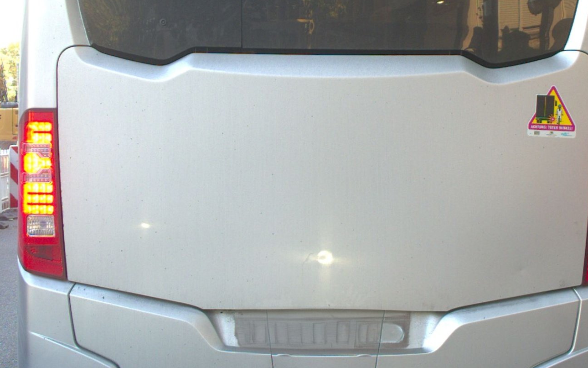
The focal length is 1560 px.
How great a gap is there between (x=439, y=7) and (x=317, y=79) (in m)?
0.55

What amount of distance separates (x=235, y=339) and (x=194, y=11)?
1.31 metres

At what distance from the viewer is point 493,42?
6.24 metres

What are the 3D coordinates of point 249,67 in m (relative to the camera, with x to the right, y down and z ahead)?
(-0.18, -0.46, 6.20)

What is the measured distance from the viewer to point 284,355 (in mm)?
6258

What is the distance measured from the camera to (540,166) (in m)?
6.26

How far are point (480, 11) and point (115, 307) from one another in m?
1.86

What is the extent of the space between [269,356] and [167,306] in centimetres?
45

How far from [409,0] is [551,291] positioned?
128cm

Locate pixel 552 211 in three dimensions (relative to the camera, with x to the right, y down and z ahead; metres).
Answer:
(1.03, 0.11, 6.26)

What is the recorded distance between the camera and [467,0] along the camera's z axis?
625cm

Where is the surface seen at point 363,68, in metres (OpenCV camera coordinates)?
(0.27, -0.45, 6.20)

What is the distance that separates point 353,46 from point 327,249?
2.69 feet

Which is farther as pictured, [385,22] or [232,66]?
[232,66]

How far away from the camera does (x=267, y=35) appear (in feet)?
20.3

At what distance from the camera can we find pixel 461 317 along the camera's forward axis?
6.25 meters

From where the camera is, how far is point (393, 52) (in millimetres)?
6199

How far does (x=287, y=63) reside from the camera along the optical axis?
20.6 feet

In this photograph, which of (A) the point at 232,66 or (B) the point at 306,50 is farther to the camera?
(A) the point at 232,66

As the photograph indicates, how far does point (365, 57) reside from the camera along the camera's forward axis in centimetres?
623
